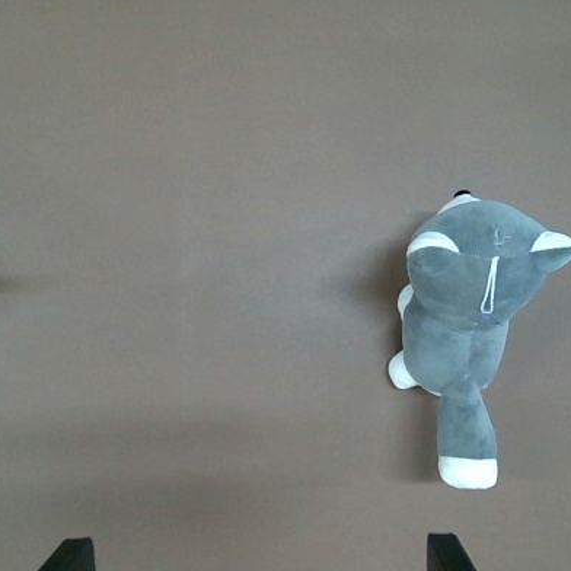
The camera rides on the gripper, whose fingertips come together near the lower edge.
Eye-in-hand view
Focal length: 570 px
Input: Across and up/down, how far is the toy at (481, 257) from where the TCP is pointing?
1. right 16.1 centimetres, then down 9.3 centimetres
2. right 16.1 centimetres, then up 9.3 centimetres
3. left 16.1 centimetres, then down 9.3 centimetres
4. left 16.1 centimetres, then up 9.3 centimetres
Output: 2
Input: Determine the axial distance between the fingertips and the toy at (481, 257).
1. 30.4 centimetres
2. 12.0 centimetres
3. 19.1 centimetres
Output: 1
